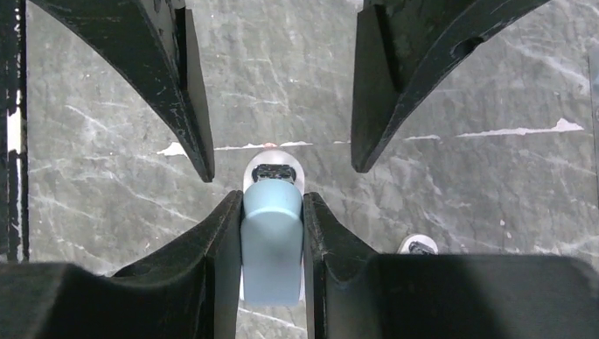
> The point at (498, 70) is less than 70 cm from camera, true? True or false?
true
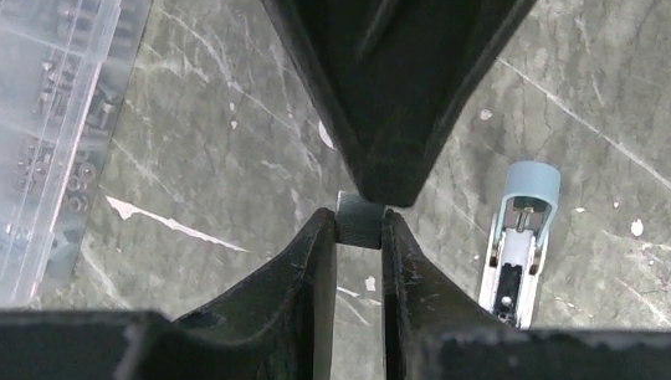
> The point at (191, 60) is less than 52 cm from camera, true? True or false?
true
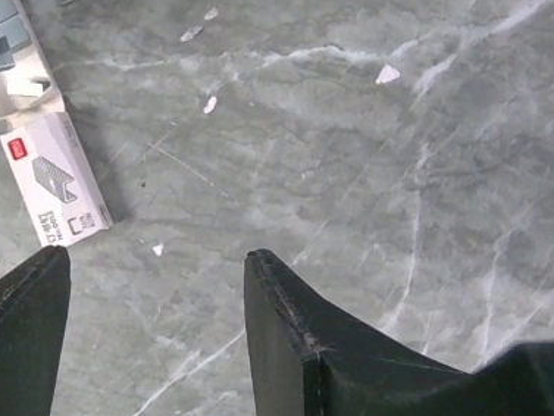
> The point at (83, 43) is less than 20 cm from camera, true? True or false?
false
